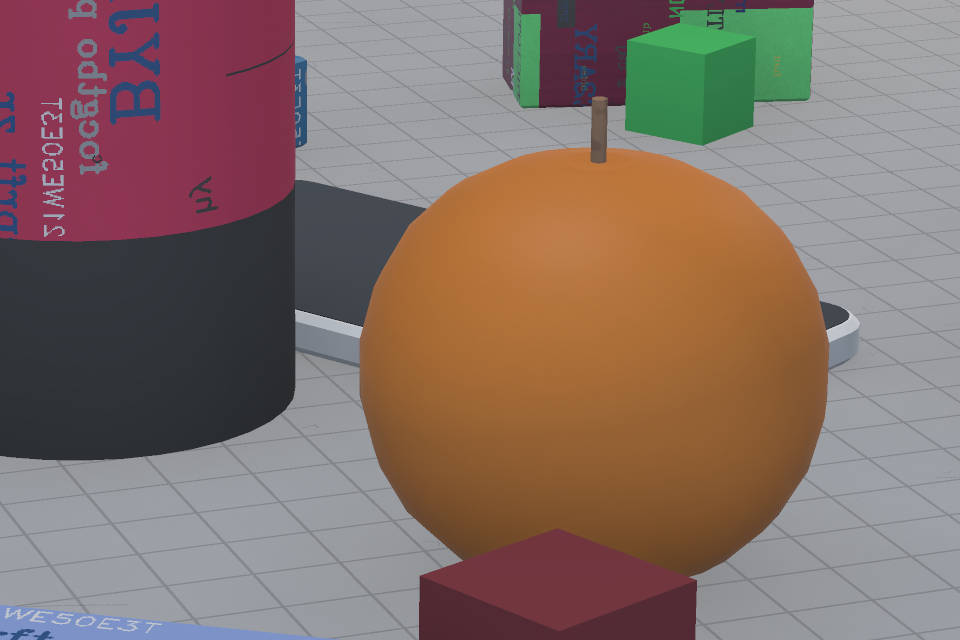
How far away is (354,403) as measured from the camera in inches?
28.47

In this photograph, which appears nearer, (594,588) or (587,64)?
(594,588)

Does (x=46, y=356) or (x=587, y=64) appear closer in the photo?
(x=46, y=356)

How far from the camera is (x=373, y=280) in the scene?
2.515 ft

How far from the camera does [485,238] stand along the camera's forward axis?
0.610 m

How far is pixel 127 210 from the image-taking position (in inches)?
26.77

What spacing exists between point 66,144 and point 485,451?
0.367 feet

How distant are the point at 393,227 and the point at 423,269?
0.613ft

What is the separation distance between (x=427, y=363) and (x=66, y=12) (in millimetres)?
103

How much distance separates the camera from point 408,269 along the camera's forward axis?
2.029 ft

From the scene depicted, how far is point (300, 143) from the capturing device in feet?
2.909

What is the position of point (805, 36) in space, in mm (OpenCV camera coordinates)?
(76, -66, 926)

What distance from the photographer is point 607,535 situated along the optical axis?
607 millimetres

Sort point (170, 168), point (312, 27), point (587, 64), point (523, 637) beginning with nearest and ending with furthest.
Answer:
point (523, 637)
point (170, 168)
point (587, 64)
point (312, 27)

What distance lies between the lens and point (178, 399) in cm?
69.5

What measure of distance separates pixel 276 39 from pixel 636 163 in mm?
96

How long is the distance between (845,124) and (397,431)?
1.040 ft

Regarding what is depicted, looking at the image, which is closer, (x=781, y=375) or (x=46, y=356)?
(x=781, y=375)

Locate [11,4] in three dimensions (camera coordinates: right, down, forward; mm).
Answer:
(-79, -53, 668)

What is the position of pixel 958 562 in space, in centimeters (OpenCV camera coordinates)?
(7.9, 4.0, 65.1)

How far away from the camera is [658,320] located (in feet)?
1.967

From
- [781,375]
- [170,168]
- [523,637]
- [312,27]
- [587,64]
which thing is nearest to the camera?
[523,637]

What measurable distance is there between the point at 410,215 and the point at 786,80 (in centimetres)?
15.1
